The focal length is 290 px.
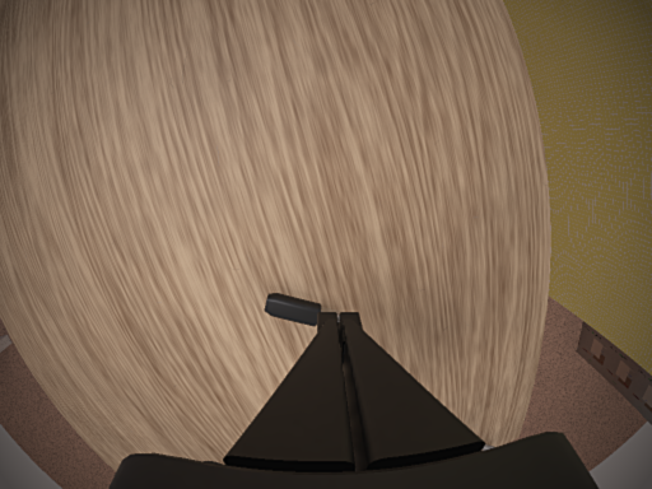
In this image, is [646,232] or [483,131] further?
[646,232]

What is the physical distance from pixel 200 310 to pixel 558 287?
2.339ft

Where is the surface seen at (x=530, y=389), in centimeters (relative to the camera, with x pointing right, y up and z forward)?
(24.2, -17.1, 25.5)

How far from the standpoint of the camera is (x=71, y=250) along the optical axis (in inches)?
7.44

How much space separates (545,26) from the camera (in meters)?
0.31

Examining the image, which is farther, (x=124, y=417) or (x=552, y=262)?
(x=552, y=262)

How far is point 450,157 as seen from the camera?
0.593 ft

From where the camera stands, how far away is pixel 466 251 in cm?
20.1

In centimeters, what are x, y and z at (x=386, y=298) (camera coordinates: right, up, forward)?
(4.5, -4.0, 20.9)

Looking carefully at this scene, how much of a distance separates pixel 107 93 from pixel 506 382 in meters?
0.46

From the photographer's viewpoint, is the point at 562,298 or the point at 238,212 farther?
the point at 562,298

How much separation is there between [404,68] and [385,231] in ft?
0.37

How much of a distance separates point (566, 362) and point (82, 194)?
6.187 feet

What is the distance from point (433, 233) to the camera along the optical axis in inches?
7.71

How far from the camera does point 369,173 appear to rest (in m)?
0.18

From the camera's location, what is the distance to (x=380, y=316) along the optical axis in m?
0.21

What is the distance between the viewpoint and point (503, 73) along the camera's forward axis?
162 millimetres
